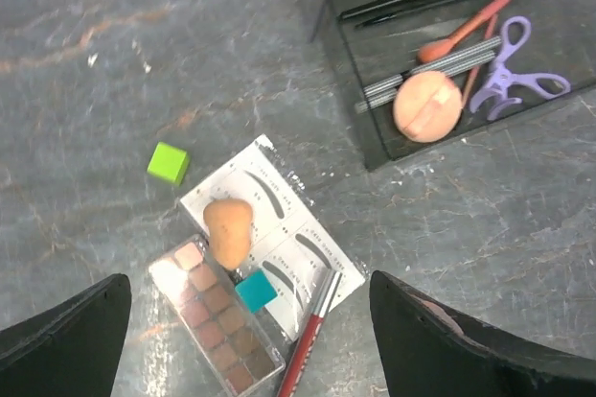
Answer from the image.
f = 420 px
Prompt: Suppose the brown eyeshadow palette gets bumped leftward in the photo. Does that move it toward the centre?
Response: No.

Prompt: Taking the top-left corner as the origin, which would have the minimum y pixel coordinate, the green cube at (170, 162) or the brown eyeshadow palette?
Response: The green cube.

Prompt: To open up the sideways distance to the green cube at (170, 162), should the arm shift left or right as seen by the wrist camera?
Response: Right.

